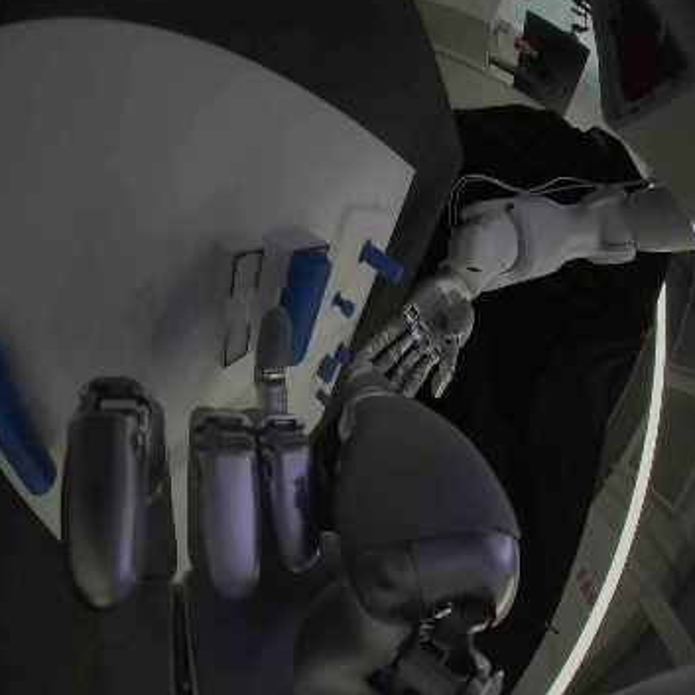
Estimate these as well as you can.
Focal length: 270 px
[request] For this image, determine the depth of the point at column 168, row 209. Give it in inches. Tell me briefly.
[reply] About 3.0 inches from the camera.
[request] distance from the point at column 288, row 109 to the point at column 203, row 215 in inches? Tell me briefly.
[reply] About 2.2 inches.
[request] Answer this for the image: the point at column 203, row 215 closer to the camera than the point at column 203, row 306? Write 1 for yes and 0 for no.
[reply] 1
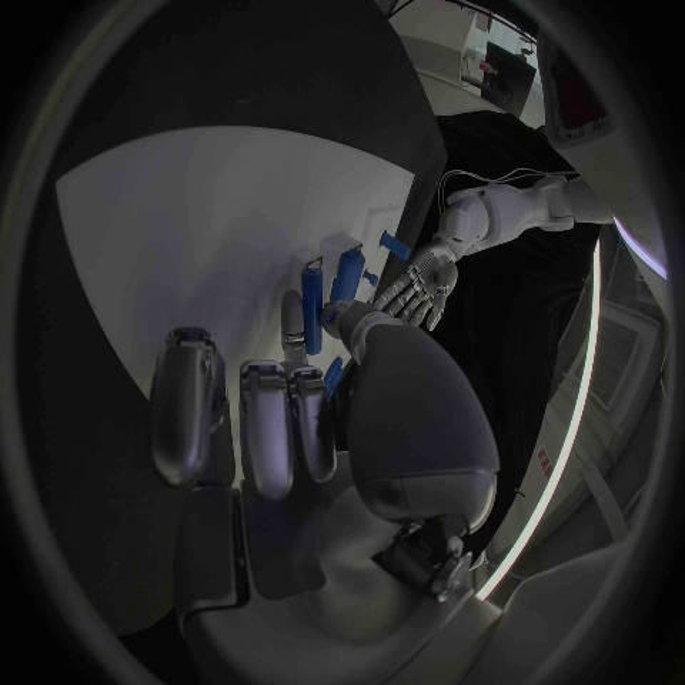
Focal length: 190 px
[request] For this image, determine the depth of the point at column 284, row 220. Give it in inches. Tell me briefly.
[reply] About 4.1 inches from the camera.
[request] distance from the point at column 224, row 320 to the point at column 284, row 220 in inches? Tell me briefly.
[reply] About 2.3 inches.
[request] Answer this for the image: the point at column 253, row 296 closer to the camera than the point at column 360, row 189? Write 1 for yes and 0 for no.
[reply] 1
